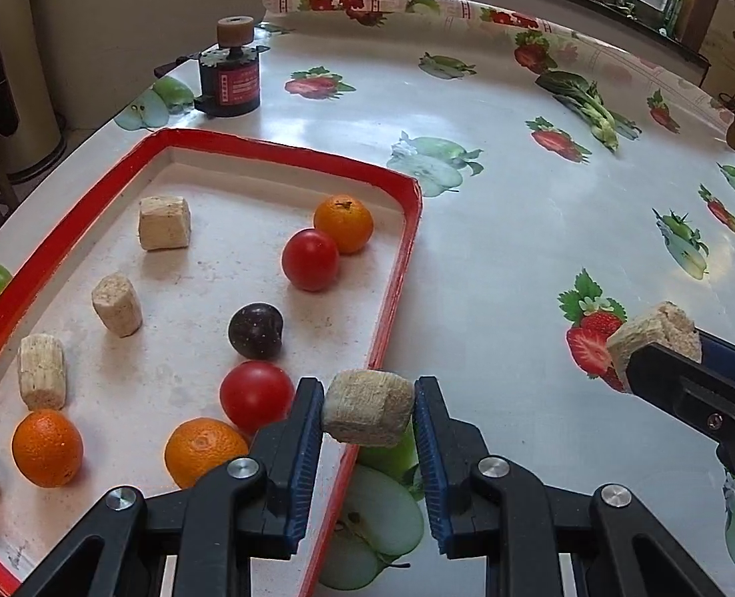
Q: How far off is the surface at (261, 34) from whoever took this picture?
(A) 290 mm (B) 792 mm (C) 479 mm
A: (C)
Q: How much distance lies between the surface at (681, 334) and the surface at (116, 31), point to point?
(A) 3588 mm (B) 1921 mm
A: (B)
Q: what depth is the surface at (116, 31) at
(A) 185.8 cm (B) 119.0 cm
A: (B)
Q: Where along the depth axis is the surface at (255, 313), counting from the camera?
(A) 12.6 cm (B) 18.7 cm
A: (B)
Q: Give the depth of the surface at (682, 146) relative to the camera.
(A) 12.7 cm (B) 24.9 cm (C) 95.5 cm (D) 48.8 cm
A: (D)
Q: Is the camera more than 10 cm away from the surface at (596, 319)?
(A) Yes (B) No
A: (A)
